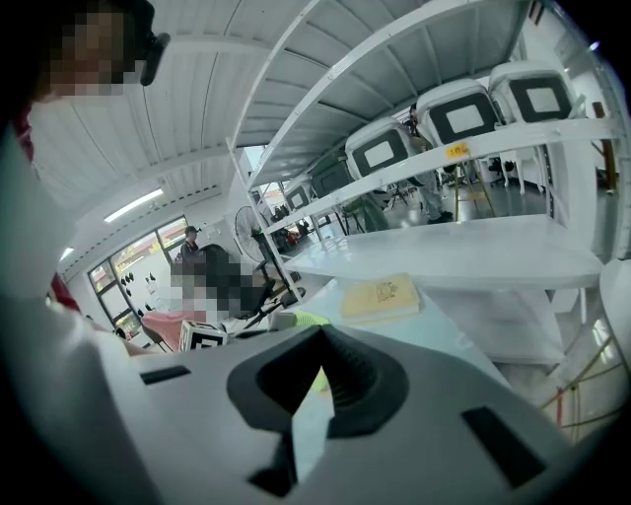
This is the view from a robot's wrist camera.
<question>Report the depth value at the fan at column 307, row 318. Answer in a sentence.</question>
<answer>The fan at column 307, row 318 lies at roughly 32.2 centimeters from the camera.</answer>
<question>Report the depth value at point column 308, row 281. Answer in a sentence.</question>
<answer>Point column 308, row 281 lies at roughly 246.6 centimeters from the camera.</answer>
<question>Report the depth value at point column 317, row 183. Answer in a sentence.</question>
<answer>Point column 317, row 183 lies at roughly 89.0 centimeters from the camera.</answer>
